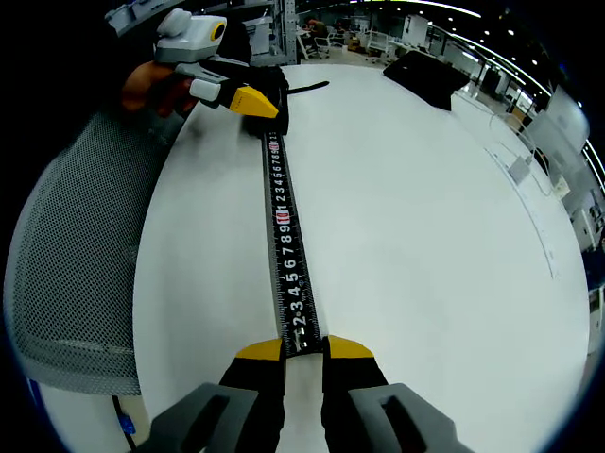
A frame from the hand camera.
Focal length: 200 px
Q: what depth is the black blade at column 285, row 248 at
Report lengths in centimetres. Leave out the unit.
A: 13.6
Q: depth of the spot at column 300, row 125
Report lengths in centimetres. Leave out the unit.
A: 23.9
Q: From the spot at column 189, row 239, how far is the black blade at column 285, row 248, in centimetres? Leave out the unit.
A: 9.9
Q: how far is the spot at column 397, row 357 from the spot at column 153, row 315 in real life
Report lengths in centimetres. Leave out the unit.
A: 20.7
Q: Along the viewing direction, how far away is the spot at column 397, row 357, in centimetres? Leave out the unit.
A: 11.9
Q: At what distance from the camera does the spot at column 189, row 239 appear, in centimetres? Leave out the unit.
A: 16.7
